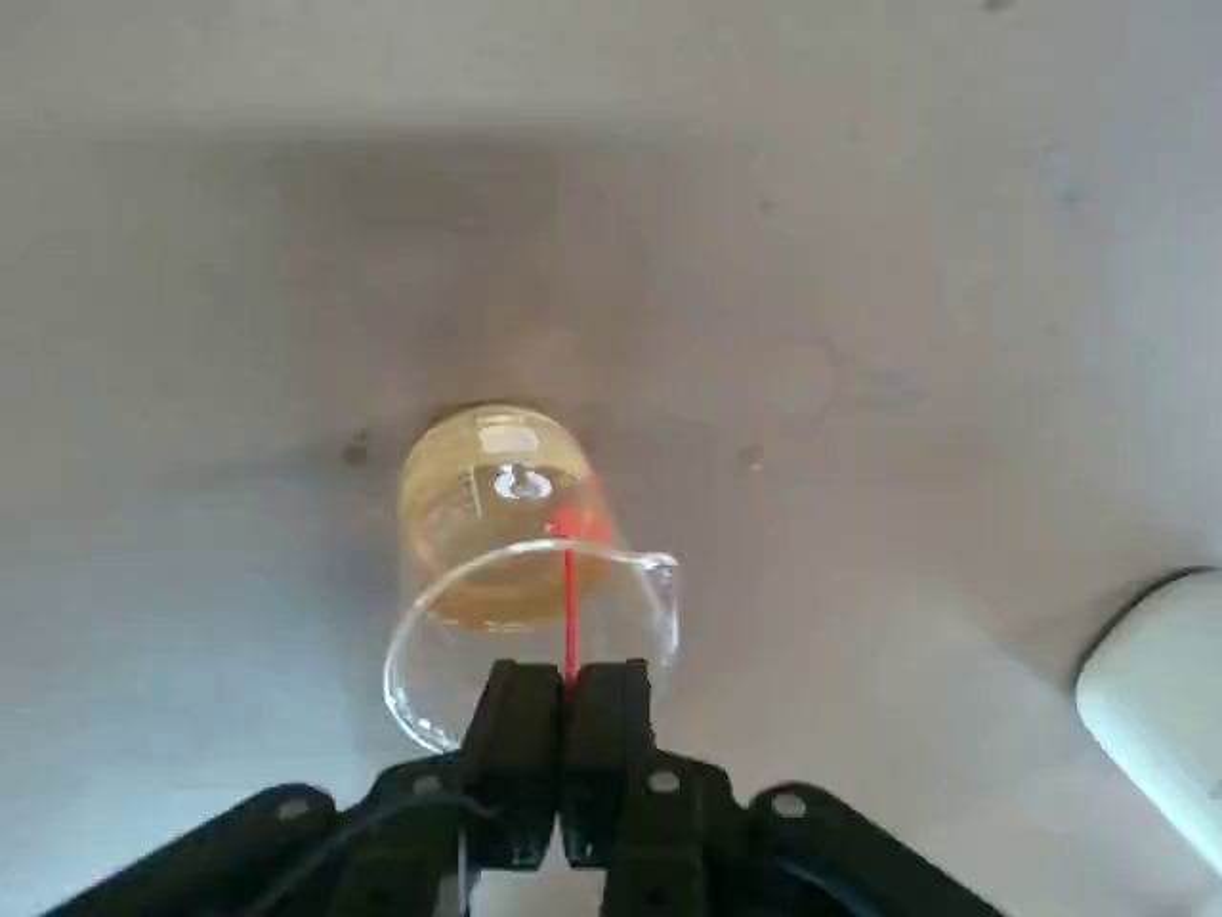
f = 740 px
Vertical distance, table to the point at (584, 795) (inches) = 6.8
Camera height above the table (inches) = 9.4
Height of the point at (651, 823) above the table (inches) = 7.3
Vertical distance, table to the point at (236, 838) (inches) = 6.9
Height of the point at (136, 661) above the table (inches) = 0.0
